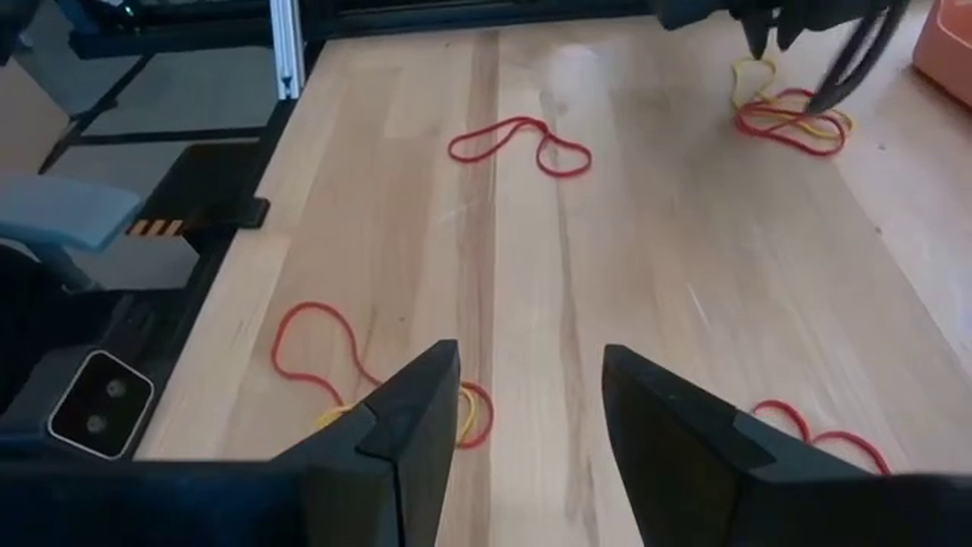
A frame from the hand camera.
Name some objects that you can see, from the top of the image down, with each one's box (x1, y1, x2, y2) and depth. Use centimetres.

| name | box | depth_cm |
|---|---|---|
| red string | [734, 88, 847, 157] | 38.6 |
| red string | [447, 115, 592, 178] | 39.7 |
| red string | [750, 400, 892, 476] | 21.9 |

